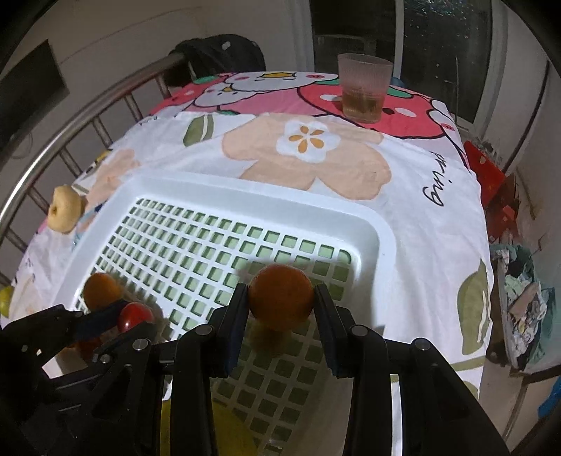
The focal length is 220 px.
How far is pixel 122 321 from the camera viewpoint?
0.119 metres

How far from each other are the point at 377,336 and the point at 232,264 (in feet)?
0.417

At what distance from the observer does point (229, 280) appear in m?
0.164

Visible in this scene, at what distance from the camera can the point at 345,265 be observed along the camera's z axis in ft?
0.525

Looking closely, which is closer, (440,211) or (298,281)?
(298,281)

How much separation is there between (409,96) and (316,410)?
597 mm

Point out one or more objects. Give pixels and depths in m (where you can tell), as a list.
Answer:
- small orange [280,296]: 0.106 m
- doughnut-shaped bun [65,213]
- white slotted plastic basket [382,241]: 0.141 m
- plastic cup [362,91]: 0.258 m

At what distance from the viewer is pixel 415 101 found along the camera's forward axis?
35.6 cm

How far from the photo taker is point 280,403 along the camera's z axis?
0.355 feet

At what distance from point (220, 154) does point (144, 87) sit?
0.566 metres

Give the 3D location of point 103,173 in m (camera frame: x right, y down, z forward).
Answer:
(-0.341, -0.119, 0.306)

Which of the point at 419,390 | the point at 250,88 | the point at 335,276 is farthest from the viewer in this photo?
the point at 250,88

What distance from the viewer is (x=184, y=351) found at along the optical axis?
2.50 inches

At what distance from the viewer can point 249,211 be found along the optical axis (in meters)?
0.192

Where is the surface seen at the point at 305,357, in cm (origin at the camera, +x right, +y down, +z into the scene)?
(1.8, 8.2, 12.5)

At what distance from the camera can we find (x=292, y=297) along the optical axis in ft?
0.349

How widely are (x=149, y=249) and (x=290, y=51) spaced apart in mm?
1911

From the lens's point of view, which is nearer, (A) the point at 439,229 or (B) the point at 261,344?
(B) the point at 261,344
